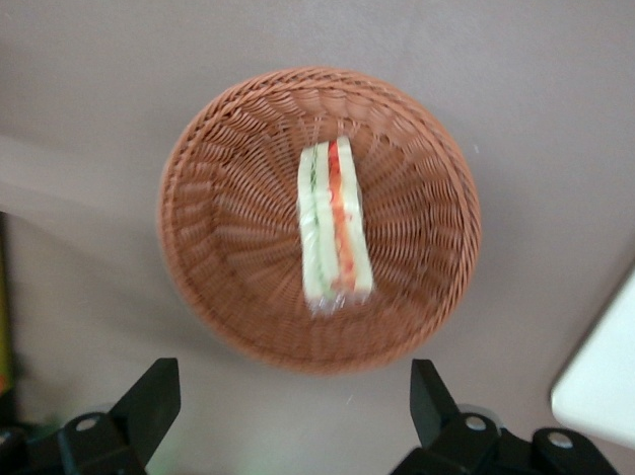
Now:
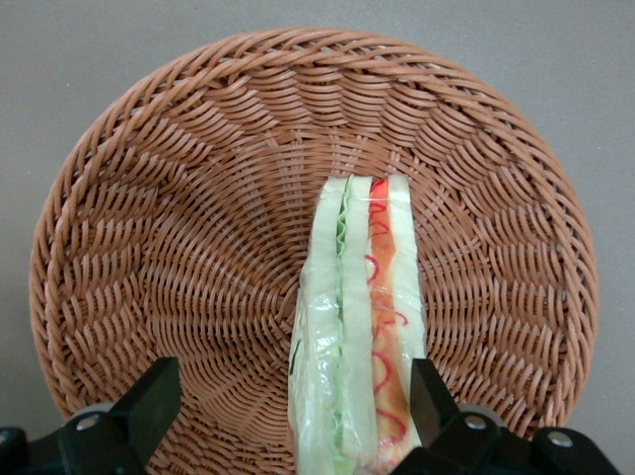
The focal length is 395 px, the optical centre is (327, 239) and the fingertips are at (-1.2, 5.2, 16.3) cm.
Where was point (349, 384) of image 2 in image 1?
[325, 251]
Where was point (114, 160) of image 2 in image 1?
[196, 150]
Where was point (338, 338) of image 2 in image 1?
[316, 233]
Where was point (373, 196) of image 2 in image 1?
[330, 153]
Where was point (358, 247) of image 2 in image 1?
[323, 184]
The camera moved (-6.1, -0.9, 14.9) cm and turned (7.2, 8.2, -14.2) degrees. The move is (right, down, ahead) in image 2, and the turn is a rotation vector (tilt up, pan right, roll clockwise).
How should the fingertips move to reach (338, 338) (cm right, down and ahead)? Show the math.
Same point in image 1: (316, 233)
Lens distortion: small
With the camera's turn undone = (316, 233) rotated by (-7.2, -8.2, 14.2) degrees = (255, 273)
Disparity in x = 255 − 338 = -83 px
Pixels from centre = 255 − 327 = -72 px
Depth = (focal length × move right − pixels from centre × move ahead) ÷ disparity = (395 × (-6.1) − (-72) × 14.9) ÷ (-83) = (-2409.5 − (-1072.8)) ÷ (-83) = -1336.7 ÷ (-83) = 16.1 cm
Right of the camera = (x − centre x) × depth ÷ focal length = (338 − 327) × 16.1 ÷ 395 = 0.4 cm
Down from the camera = (y − centre y) × depth ÷ focal length = (338 − 239) × 16.1 ÷ 395 = 4.0 cm
Offset = (right, down, depth) − fingertips = (0.4, 4.0, 16.1) − (-1.2, 5.2, 16.3) = (1.6, -1.2, -0.2) cm
Between the fingers? maybe
